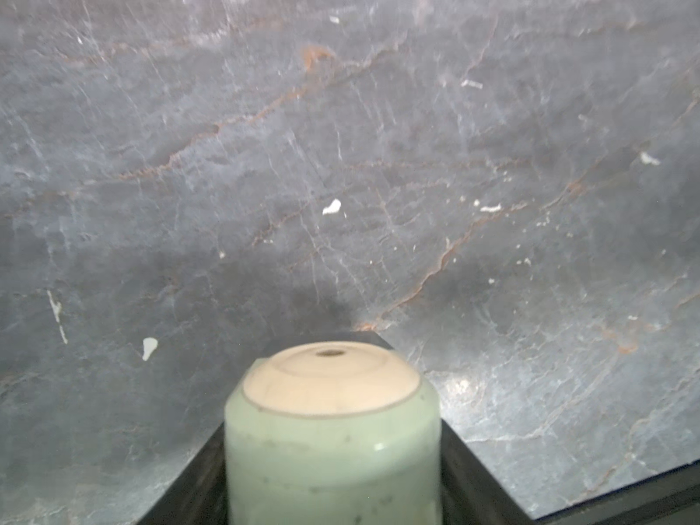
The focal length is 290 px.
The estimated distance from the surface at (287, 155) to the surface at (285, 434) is 13.8 centimeters.
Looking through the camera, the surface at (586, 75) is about 20.8 centimeters away.
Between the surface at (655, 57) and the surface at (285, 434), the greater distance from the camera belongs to the surface at (655, 57).
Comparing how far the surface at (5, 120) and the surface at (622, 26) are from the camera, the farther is the surface at (622, 26).
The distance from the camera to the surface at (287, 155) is 16.2 centimeters.
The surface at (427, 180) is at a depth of 17.9 centimeters.
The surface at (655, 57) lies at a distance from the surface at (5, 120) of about 40.0 centimeters.
